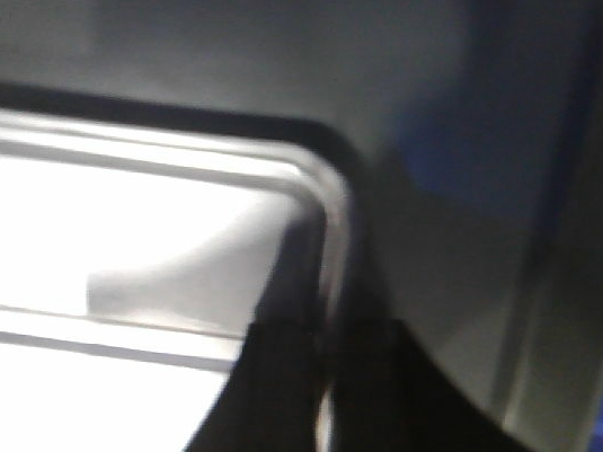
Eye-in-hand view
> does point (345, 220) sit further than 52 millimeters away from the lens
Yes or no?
Yes
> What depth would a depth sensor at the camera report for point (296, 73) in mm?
109 millimeters
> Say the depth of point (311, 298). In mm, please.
119 millimeters
